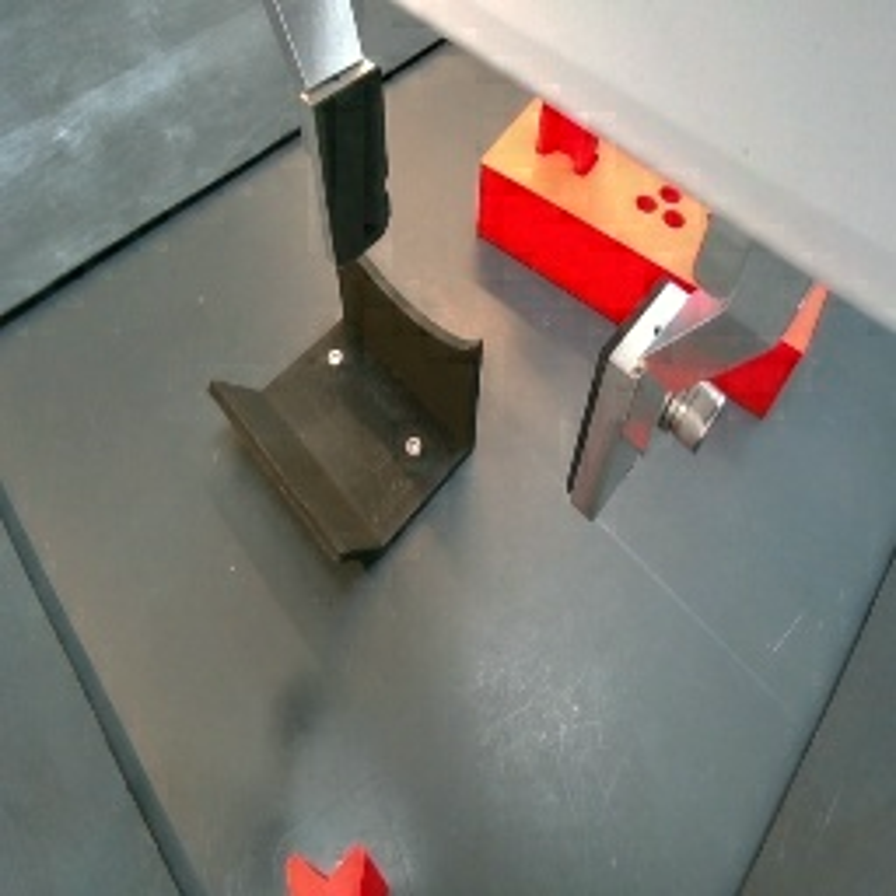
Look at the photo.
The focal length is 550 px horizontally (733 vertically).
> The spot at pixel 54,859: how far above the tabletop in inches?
Around 1.4 inches.
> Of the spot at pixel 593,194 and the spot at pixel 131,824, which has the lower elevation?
The spot at pixel 131,824.
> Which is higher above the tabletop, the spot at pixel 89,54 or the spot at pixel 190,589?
The spot at pixel 89,54.
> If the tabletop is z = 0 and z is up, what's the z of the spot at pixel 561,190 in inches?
Around 2.0 inches.
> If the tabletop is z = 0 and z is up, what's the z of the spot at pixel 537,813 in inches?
Around 0.0 inches.
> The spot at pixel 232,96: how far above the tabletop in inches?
Around 1.3 inches.
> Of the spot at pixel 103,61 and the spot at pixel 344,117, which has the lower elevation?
The spot at pixel 103,61.
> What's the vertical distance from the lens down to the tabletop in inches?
Around 11.3 inches.
